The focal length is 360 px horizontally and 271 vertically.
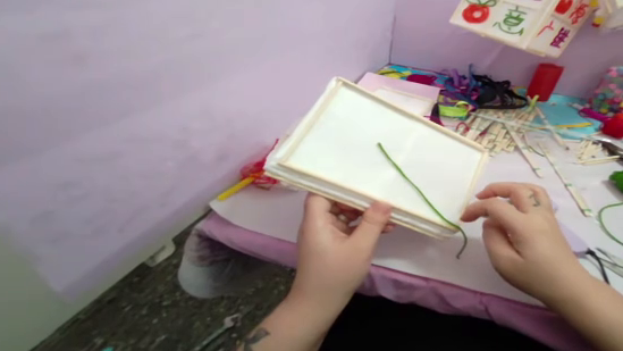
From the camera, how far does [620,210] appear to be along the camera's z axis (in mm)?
409

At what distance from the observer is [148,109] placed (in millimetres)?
323

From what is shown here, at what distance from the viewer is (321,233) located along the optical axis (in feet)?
1.068

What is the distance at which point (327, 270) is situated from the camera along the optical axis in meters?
0.314

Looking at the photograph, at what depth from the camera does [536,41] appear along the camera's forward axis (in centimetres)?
43.4

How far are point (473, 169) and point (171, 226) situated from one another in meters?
0.309

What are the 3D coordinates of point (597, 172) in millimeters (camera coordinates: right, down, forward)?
(426, 6, 464)

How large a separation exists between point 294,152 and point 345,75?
0.393 m

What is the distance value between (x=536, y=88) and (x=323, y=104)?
563mm

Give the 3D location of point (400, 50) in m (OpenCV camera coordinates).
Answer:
(0.208, -0.407, 0.807)

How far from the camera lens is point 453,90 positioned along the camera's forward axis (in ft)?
2.144

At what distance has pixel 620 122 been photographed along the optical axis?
1.687ft

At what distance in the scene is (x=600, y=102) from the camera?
1.933 feet

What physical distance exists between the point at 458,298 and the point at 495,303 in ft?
0.114

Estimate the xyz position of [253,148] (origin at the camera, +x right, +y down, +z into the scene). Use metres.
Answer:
(-0.066, -0.046, 0.473)

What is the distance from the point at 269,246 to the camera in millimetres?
448
